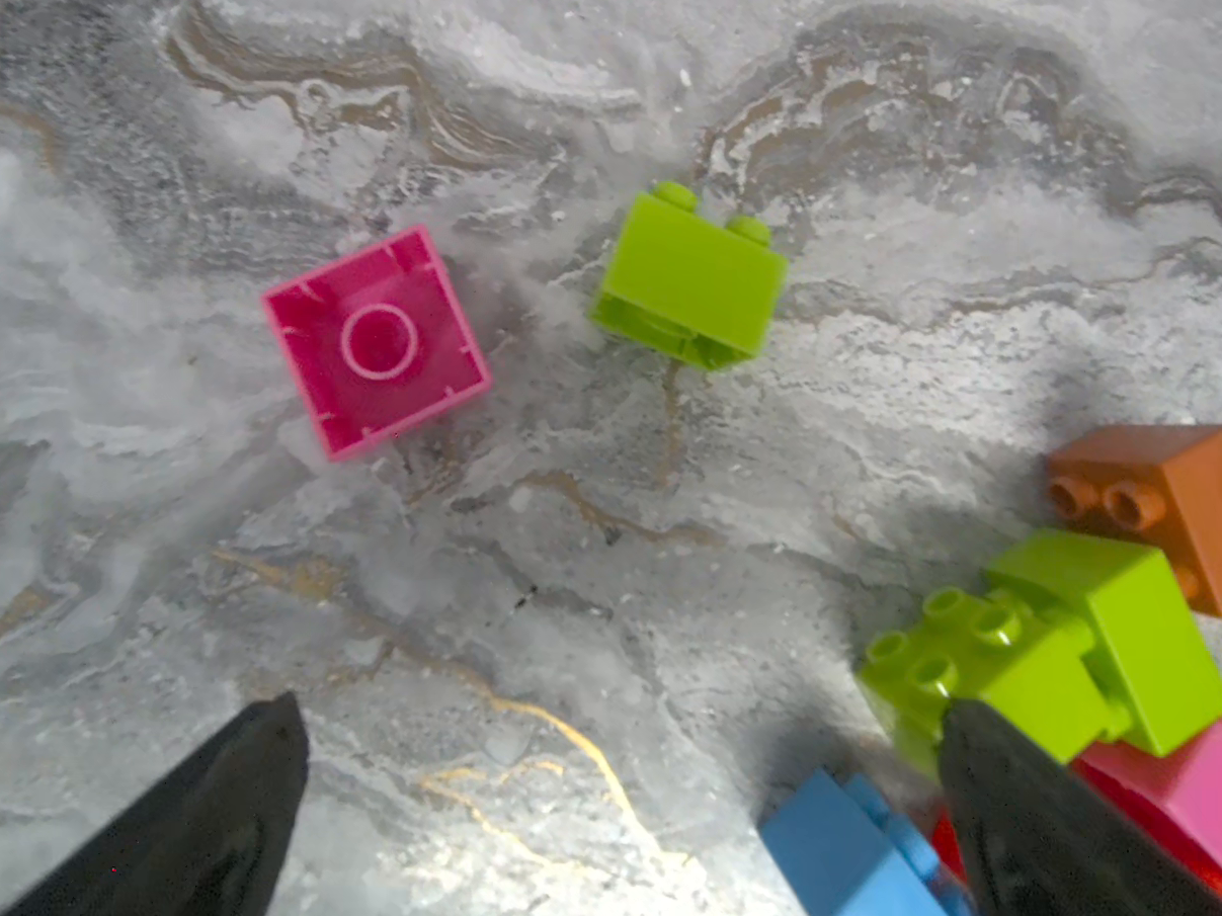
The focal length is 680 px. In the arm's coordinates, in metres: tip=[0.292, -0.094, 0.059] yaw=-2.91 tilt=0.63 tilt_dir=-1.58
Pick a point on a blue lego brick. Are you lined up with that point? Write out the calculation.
Blue lego brick: pixel (888, 908)
Spot straight below the gripper: (581, 646)
Error right in the image ~ 0.050 m
Error up in the image ~ -0.035 m
Image right, in the arm's axes = (cos(yaw), sin(yaw)) = (cos(-2.91), sin(-2.91)) = (-0.973, -0.230)
Image up, in the arm's axes = (-sin(yaw), cos(yaw)) = (0.230, -0.973)
Move = error right * image right + error up * image up = 0.050 * (-0.973, -0.230) + (-0.035) * (0.230, -0.973) = (-0.057, 0.023) m
Target = tip + move = (0.292, -0.094) + (-0.057, 0.023) = (0.235, -0.071) m
Length of the move = sqrt((-0.057)**2 + 0.023**2) = 0.061 m
Lined up (within 0.02 m)? 0.061 >= 0.02, so no
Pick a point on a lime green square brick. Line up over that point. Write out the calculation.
Lime green square brick: pixel (691, 283)
Spot straight below the gripper: (581, 646)
Error right in the image ~ 0.017 m
Error up in the image ~ 0.067 m
Image right, in the arm's axes = (cos(yaw), sin(yaw)) = (cos(-2.91), sin(-2.91)) = (-0.973, -0.230)
Image up, in the arm's axes = (-sin(yaw), cos(yaw)) = (0.230, -0.973)
Move = error right * image right + error up * image up = 0.017 * (-0.973, -0.230) + 0.067 * (0.230, -0.973) = (-0.001, -0.069) m
Target = tip + move = (0.292, -0.094) + (-0.001, -0.069) = (0.291, -0.163) m
Length of the move = sqrt((-0.001)**2 + (-0.069)**2) = 0.069 m
Lined up already (within 0.02 m)? 0.069 >= 0.02, so no
